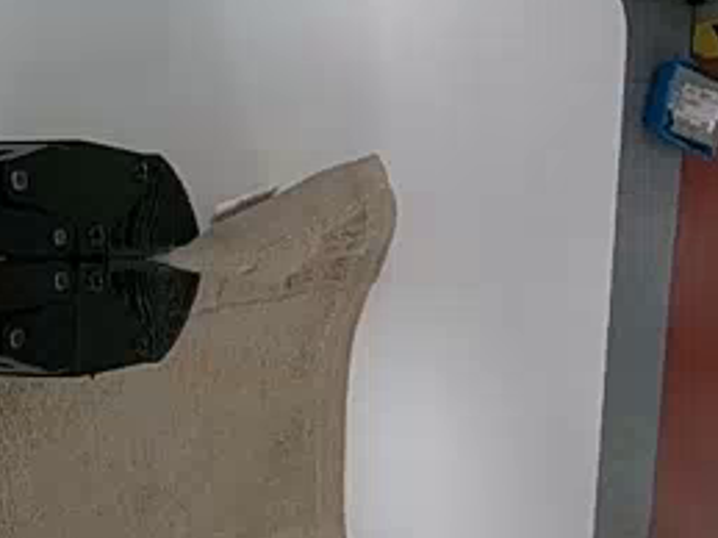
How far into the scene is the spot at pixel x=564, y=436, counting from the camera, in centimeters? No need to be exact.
approx. 46 centimeters
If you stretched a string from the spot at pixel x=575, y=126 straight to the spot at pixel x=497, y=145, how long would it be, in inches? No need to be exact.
approx. 3 inches
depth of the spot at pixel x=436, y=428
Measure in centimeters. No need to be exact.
approx. 38 centimeters
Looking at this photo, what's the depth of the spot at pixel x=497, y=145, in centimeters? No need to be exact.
approx. 36 centimeters
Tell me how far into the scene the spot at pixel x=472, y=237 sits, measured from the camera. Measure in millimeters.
approx. 367 millimeters
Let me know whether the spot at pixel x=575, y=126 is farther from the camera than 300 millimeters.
yes
